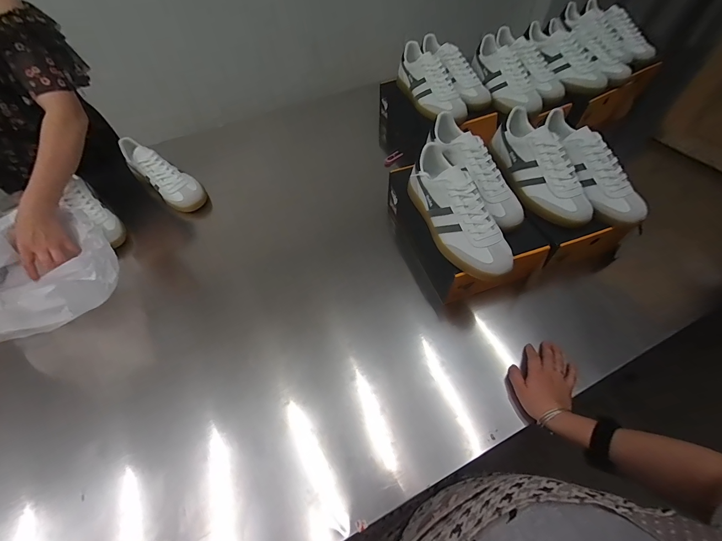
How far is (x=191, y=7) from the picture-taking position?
1.21 meters

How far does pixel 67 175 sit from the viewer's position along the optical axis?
0.74m

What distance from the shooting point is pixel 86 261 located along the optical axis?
66.0cm

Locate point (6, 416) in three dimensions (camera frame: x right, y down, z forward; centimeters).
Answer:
(-84.9, 35.0, 75.7)

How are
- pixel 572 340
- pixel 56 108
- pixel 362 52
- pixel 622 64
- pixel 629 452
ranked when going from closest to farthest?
pixel 629 452, pixel 56 108, pixel 622 64, pixel 362 52, pixel 572 340

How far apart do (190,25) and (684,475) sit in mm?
1826

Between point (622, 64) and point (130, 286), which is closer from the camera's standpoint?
point (130, 286)

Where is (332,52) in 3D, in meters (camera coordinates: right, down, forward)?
(-0.109, -0.861, 1.239)

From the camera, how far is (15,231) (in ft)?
2.25

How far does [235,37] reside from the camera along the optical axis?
50.75 inches

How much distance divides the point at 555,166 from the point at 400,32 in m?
0.79

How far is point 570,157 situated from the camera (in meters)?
0.64

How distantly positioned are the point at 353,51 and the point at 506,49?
0.59 meters

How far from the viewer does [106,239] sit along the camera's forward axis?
74.1 centimetres

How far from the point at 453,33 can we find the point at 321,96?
0.60 m

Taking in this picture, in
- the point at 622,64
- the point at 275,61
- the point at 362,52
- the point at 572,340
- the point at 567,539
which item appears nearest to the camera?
the point at 567,539

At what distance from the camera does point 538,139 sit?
2.128 ft

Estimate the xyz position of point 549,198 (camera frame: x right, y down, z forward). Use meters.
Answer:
(0.378, -0.146, 0.628)

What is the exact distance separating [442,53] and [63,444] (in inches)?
58.66

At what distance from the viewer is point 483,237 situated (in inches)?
21.11

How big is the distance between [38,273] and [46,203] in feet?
0.52

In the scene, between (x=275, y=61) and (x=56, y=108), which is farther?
(x=275, y=61)
